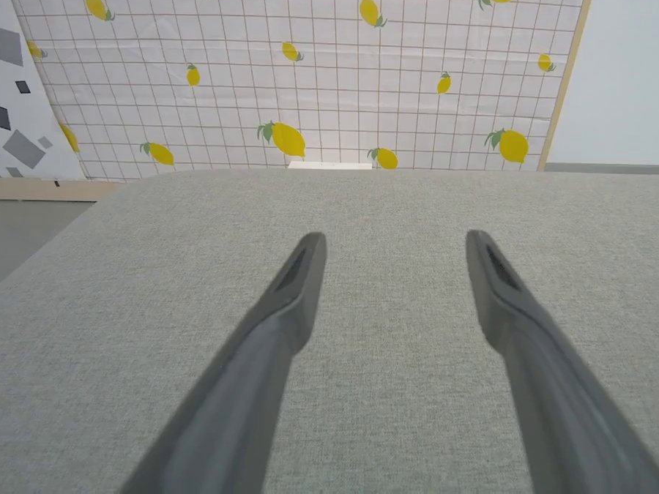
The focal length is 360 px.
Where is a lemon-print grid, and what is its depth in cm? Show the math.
Position in the image: (354, 96)
Endpoints: (41, 73), (562, 73)
Apparent size = 562 - 41 = 521 px
Real size ≈ 125.2 cm
Distance = focal length * real size / apparent size = 360 * 125.2 / 521 = 86.5 cm
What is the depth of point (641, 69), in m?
1.001
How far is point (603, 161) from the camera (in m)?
1.172
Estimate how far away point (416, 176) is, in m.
0.431
